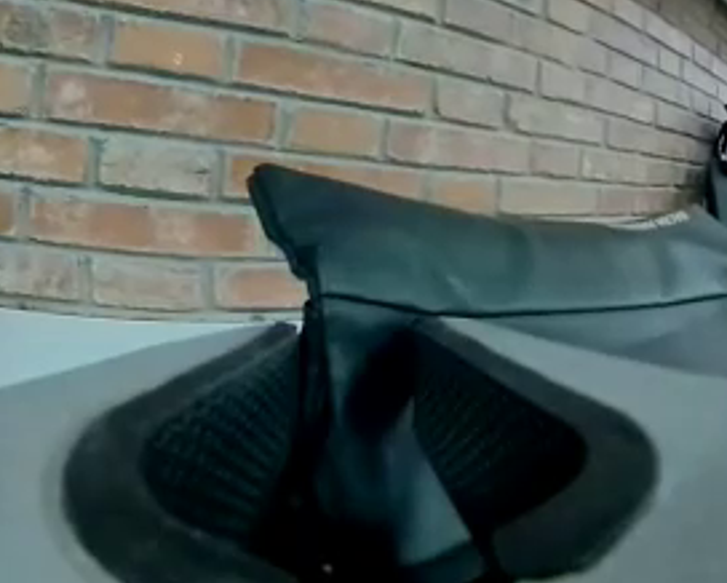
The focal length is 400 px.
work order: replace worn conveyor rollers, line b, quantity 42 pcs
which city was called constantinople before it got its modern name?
istanbul, in turkey, used to be called constantinople.

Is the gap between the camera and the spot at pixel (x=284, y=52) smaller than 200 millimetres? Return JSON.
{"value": false}

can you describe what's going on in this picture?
two dark, ridged gripper pads are closed around a piece of dark, smooth material with a seam running along it. the material stretches off to the right over a pale surface. behind it is a wall of reddish and tan bricks with light mortar.

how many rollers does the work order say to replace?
the work order says to replace 42 pcs.

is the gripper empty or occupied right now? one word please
occupied

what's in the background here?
a brick wall

